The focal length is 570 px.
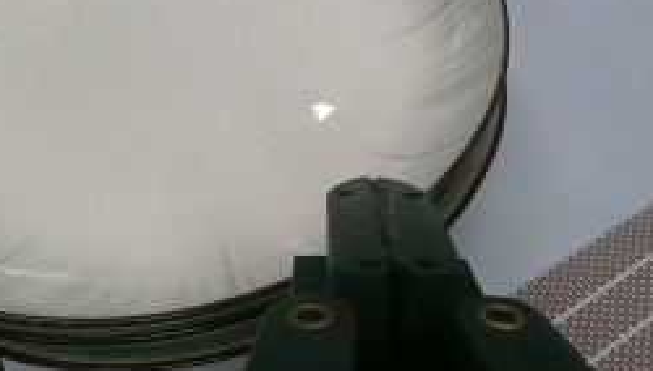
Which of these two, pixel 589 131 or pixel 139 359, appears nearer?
pixel 139 359

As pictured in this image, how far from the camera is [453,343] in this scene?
0.07 meters

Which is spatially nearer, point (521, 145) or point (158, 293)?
point (158, 293)

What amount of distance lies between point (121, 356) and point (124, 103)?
0.10 m

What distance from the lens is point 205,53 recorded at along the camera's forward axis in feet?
0.66

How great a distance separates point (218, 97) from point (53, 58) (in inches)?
2.40

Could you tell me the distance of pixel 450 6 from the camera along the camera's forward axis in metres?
0.19

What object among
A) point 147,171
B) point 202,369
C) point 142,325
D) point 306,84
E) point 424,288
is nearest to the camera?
point 424,288

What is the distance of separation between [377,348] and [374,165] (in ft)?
0.32

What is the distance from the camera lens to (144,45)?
20.2 cm

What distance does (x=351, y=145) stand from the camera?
179 mm

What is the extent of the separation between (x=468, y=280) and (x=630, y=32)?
17.7 centimetres

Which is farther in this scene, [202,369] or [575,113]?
[575,113]

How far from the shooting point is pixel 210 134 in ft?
0.60

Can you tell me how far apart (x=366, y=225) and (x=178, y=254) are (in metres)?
0.08

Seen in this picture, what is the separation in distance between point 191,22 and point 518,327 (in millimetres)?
174

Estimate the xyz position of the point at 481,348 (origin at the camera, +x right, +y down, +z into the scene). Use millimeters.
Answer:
(18, 19, 66)

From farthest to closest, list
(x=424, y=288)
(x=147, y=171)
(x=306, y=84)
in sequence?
(x=306, y=84) → (x=147, y=171) → (x=424, y=288)

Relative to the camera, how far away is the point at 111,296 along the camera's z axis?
0.456 feet

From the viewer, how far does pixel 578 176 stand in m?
0.17

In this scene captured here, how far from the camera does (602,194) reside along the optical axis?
169 mm

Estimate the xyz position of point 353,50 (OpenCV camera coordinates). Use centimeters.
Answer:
(1.0, -4.7, 20.1)

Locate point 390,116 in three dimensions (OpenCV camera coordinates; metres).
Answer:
(0.021, -0.022, 0.183)
